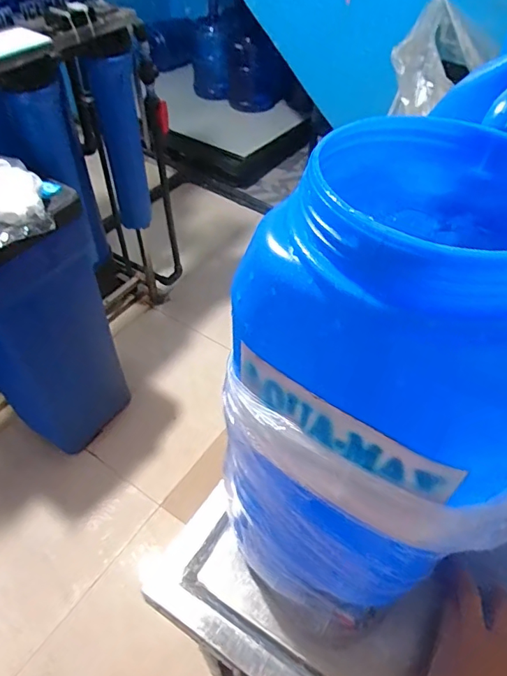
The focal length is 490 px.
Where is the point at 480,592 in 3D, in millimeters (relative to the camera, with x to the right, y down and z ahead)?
(202, 227, 434)

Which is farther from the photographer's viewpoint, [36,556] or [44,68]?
[36,556]

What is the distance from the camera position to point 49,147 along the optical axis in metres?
1.165

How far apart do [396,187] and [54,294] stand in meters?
1.037

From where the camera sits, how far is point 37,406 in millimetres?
1312

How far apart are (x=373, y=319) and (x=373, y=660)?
0.393 metres

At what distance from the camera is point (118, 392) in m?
1.538

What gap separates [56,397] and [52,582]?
485 millimetres

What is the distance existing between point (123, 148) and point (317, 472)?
137.8 cm

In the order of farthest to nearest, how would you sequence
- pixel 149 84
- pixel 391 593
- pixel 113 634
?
pixel 149 84 → pixel 113 634 → pixel 391 593

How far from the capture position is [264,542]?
39.1cm

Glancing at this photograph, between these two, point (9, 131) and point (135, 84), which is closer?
point (9, 131)

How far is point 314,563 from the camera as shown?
34.8cm

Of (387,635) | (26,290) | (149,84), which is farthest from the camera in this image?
(149,84)

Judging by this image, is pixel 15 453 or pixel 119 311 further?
pixel 119 311

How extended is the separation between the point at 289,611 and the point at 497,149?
16.25 inches

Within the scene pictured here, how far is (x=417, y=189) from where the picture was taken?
246 mm

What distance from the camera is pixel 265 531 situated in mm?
379

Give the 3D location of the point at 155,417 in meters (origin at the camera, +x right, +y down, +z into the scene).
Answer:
(-0.314, 0.254, 1.558)

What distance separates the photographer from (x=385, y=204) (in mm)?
248

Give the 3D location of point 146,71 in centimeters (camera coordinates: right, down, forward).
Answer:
(-29.2, -72.6, 132.5)

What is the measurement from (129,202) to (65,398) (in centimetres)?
63.2

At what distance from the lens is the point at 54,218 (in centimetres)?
102.9
